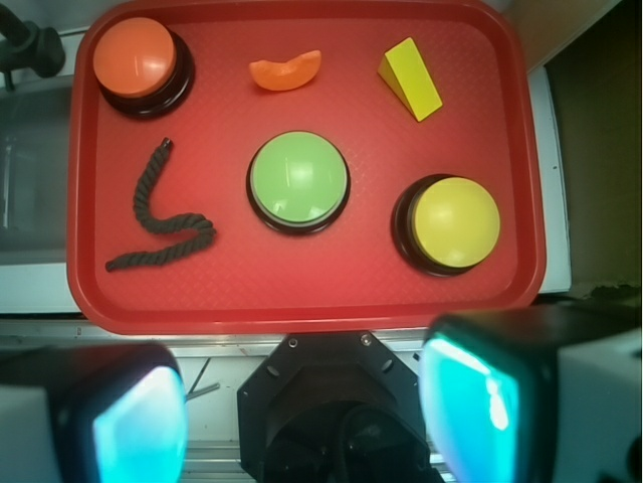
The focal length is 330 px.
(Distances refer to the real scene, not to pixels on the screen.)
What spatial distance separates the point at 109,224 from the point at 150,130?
3.73 inches

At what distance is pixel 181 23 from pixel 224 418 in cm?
37.1

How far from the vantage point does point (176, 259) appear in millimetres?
291

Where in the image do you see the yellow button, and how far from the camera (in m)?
(454,222), 0.267 m

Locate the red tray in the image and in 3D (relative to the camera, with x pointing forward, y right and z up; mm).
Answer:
[302, 303], at (295, -2, -51)

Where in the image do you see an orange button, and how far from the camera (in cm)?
(136,56), 26.6 cm

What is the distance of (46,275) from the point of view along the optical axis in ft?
1.00

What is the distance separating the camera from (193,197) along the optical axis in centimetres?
29.8

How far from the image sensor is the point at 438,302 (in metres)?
0.30

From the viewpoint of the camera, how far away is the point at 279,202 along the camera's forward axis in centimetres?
27.3

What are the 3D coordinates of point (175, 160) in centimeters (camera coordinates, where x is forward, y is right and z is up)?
(30.0, -11.9, 7.8)

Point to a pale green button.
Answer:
(298, 180)

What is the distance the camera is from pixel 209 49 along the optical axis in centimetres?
30.3

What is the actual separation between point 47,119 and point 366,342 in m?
0.38

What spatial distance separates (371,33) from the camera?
30.6 centimetres

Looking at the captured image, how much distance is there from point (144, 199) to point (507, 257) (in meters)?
0.34

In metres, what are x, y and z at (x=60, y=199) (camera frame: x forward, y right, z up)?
(0.307, -0.237, 0.045)

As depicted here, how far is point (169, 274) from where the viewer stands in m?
0.29

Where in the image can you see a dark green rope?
(152, 223)
